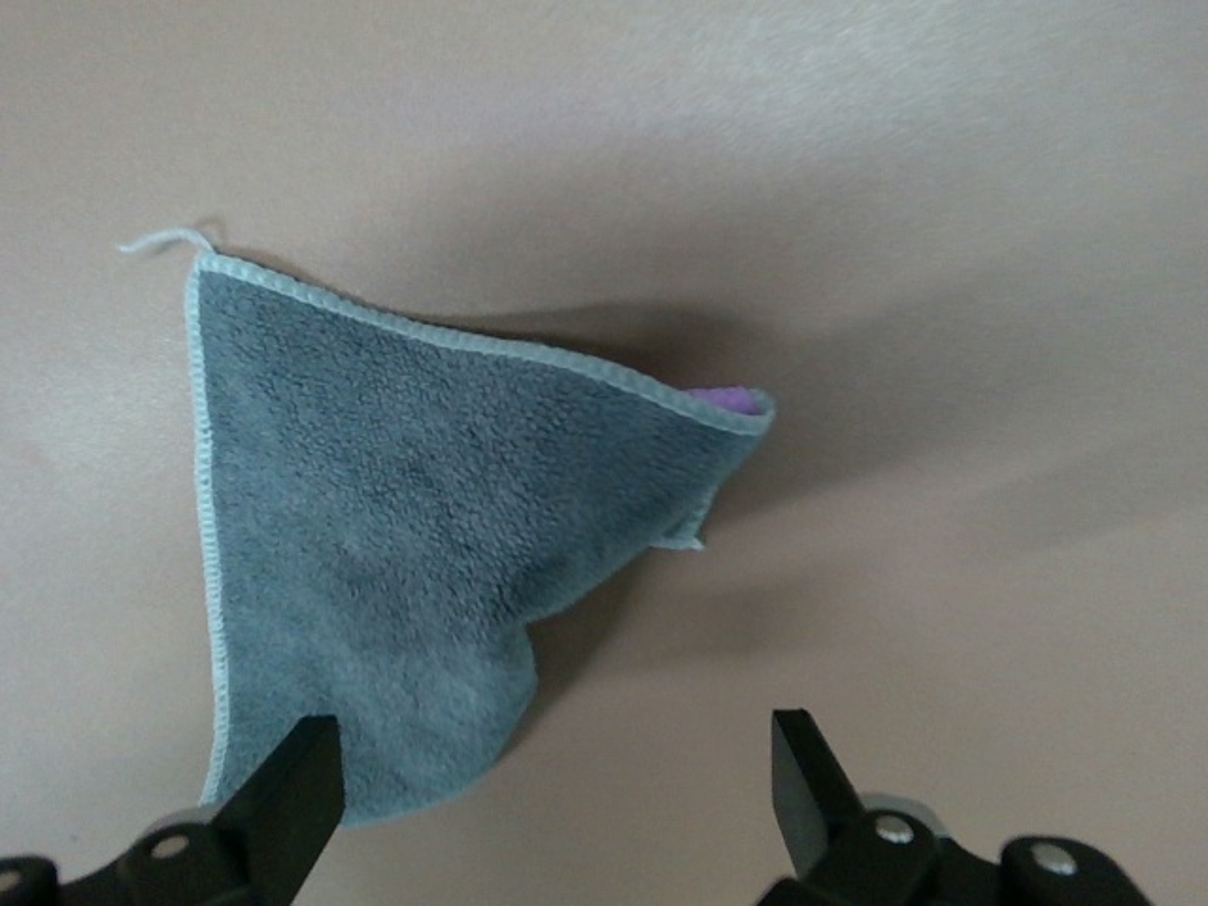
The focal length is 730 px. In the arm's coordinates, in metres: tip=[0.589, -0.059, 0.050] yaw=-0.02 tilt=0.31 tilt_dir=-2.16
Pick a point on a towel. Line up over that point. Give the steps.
Towel: at (418, 489)
Going straight down, the gripper lands at: (604, 581)
Gap right in the picture ≈ -0.047 m
Gap up in the picture ≈ 0.036 m
Picture right, in the arm's axes = (cos(yaw), sin(yaw)) = (cos(-0.02), sin(-0.02)) = (1.000, -0.020)
Picture up, in the arm's axes = (-sin(yaw), cos(yaw)) = (0.020, 1.000)
Move = gap right × picture right + gap up × picture up = -0.047 × (1.000, -0.020) + 0.036 × (0.020, 1.000) = (-0.046, 0.037) m
New position = tip + move = (0.589, -0.059) + (-0.046, 0.037) = (0.543, -0.022) m
Distance to move = √((-0.046)² + 0.037²) = 0.059 m
Lined up before the move (within 0.02 m)? 0.059 ≥ 0.02, so no
